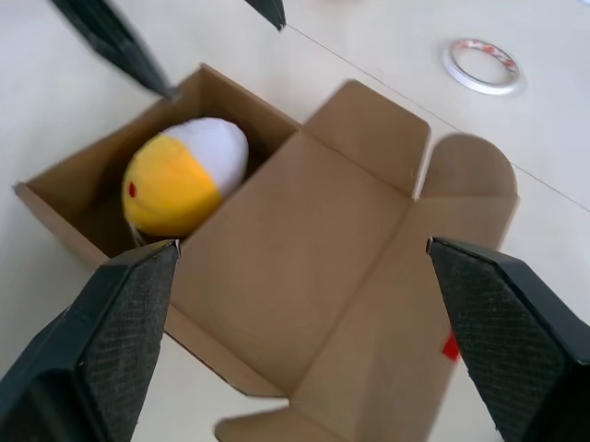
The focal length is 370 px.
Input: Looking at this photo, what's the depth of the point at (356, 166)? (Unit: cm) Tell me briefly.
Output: That's 28.1 centimetres.
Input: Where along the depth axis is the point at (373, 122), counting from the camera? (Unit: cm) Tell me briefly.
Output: 25.8 centimetres.
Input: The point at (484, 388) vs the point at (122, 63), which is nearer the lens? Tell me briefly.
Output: The point at (484, 388) is nearer the lens.
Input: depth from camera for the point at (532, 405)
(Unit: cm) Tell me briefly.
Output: I'd estimate 6.1 centimetres.
